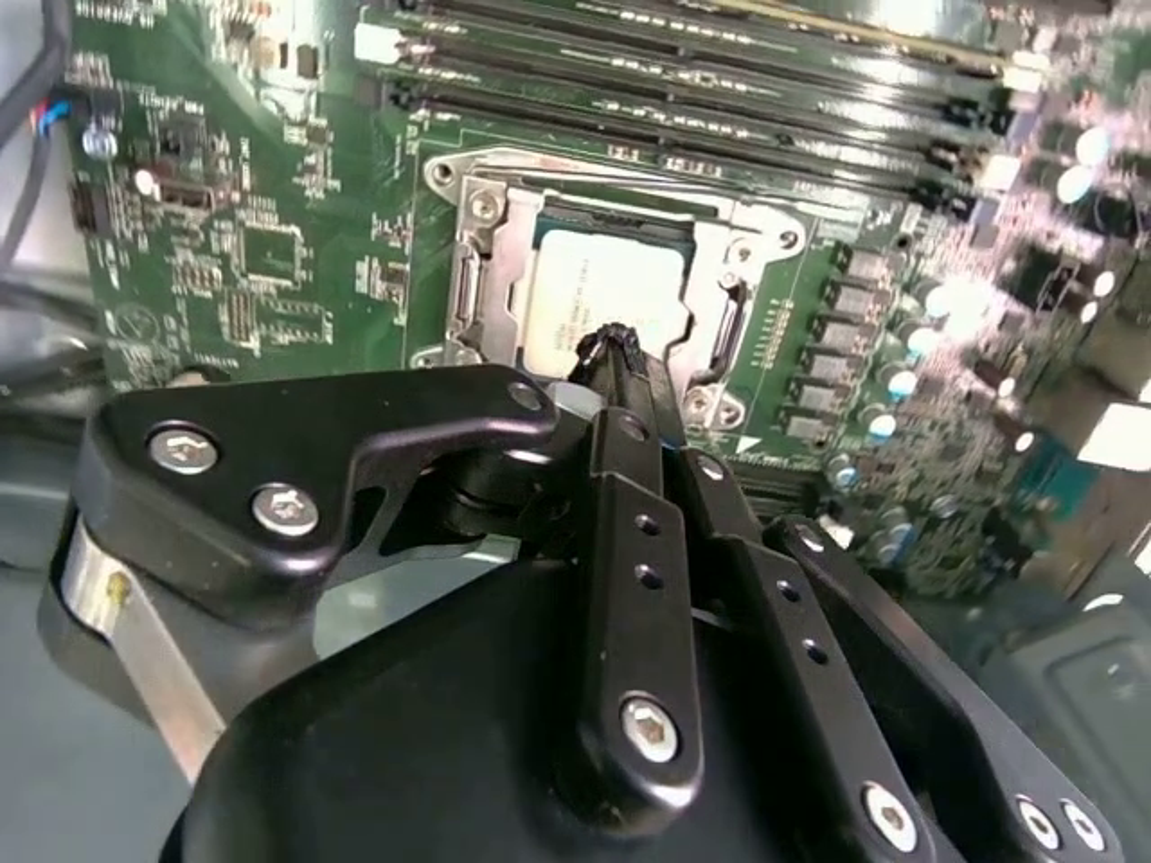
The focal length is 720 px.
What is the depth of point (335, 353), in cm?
21.4
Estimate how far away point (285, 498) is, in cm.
7.4
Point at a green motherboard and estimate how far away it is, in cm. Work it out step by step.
Position in the image: (860, 207)
Opposite edges: (96, 296), (1132, 296)
Span in pixels = 1132 − 96 = 1036 px
True span ≈ 29.9 cm
Depth = focal length × true span / span in pixels = 720 × 29.9 / 1036 = 20.8 cm
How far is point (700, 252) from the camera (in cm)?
18.9
